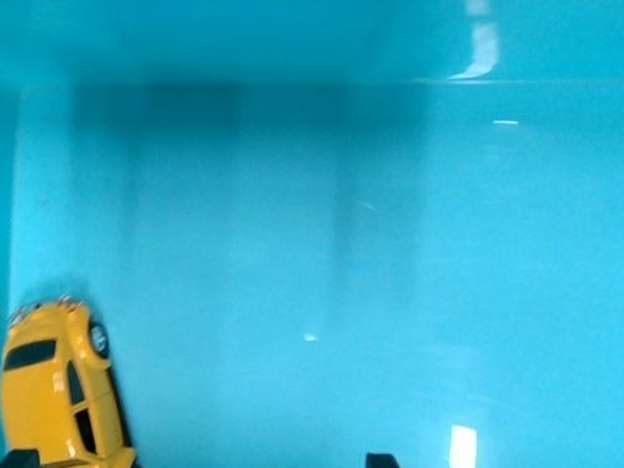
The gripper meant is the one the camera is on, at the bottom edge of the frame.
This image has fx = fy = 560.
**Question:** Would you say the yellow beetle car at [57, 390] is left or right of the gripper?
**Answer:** left

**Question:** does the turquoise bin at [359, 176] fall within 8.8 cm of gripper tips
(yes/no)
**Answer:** no

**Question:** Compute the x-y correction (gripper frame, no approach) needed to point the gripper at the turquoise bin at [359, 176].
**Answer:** right 61 mm; up 88 mm

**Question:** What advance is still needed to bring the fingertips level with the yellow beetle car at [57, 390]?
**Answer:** 67 mm

